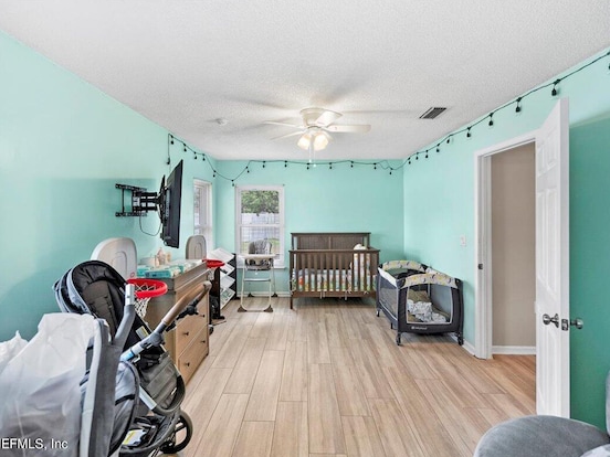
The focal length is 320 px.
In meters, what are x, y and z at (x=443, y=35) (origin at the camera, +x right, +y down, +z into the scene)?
(0.76, -1.06, 1.80)

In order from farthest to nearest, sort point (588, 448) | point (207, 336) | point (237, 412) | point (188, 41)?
point (207, 336) → point (237, 412) → point (188, 41) → point (588, 448)

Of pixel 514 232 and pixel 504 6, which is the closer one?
pixel 504 6

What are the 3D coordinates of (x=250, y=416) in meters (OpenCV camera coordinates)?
(-0.39, 1.34, 2.30)

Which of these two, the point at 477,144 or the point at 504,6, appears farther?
the point at 477,144

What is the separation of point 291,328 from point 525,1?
12.4ft

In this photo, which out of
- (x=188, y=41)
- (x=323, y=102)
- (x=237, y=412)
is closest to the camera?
(x=188, y=41)

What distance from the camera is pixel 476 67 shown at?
87.0 inches

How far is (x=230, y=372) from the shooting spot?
299 cm

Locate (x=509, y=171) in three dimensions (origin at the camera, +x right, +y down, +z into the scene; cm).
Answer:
(219, -61, 349)

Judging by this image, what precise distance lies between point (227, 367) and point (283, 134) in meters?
2.63

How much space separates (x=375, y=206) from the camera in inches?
231

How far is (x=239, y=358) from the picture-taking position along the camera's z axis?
130 inches

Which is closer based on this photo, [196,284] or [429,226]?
[196,284]

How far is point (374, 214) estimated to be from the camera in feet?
19.2

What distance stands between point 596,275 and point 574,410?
893 millimetres

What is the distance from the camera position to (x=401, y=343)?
144 inches

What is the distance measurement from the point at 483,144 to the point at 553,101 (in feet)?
2.94

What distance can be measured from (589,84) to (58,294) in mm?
3364

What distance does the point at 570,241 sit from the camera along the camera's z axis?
2219mm

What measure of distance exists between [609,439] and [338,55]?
7.68ft

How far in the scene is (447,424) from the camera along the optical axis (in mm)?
2223

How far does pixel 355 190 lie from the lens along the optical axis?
586 centimetres
